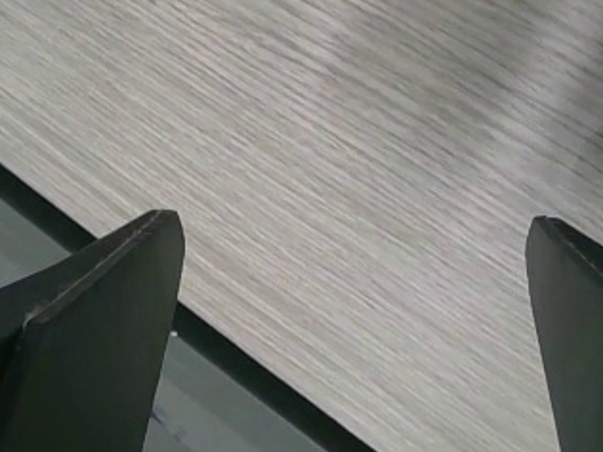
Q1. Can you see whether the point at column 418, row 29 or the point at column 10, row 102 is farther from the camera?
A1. The point at column 10, row 102

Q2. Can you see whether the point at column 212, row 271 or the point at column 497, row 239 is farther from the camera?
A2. The point at column 212, row 271

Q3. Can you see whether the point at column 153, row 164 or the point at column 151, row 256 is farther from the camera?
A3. The point at column 153, row 164

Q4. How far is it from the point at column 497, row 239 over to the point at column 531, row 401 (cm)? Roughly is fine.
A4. Approx. 5 centimetres

